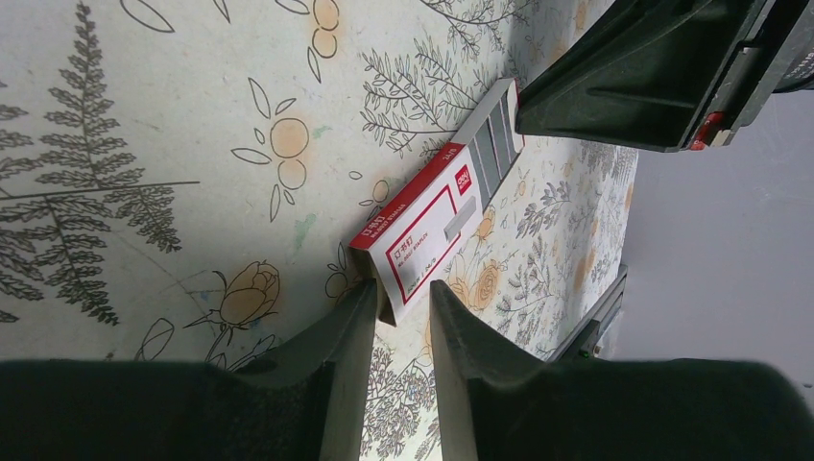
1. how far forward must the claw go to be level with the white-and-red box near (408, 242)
Approx. 1.0 centimetres.
